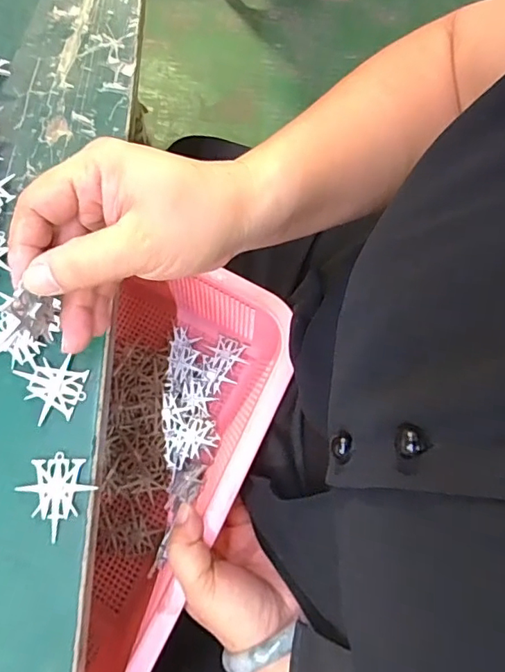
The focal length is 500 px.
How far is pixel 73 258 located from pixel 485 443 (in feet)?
0.527

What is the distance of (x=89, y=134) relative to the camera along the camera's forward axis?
311 mm

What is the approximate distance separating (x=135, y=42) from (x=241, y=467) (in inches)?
11.98

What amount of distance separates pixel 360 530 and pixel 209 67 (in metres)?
1.162

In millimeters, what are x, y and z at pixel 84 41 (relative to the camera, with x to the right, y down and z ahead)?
(-122, -213, 320)

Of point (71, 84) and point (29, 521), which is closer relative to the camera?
point (29, 521)

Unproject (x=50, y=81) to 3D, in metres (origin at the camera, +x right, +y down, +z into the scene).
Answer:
(-0.142, -0.179, 0.312)

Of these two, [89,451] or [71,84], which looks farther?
[71,84]

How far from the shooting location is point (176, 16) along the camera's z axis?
1136 millimetres

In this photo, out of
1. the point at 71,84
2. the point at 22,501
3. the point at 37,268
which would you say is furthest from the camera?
the point at 71,84

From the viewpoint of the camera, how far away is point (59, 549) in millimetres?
272

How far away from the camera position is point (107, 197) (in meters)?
0.206

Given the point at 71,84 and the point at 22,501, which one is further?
the point at 71,84

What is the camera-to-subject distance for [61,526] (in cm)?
27.1

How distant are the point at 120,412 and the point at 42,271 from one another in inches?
8.98

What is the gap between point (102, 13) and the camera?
0.325 meters

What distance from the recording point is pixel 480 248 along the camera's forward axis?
18.7 centimetres

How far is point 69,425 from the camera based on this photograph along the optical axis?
11.04 inches

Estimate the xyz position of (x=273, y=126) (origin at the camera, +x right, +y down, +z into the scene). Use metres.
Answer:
(0.045, -0.494, 1.109)

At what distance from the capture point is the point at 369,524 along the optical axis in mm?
206

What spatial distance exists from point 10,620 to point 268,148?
0.276 meters

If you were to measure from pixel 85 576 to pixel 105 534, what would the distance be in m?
0.138

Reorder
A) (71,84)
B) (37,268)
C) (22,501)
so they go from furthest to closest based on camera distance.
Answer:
(71,84), (22,501), (37,268)
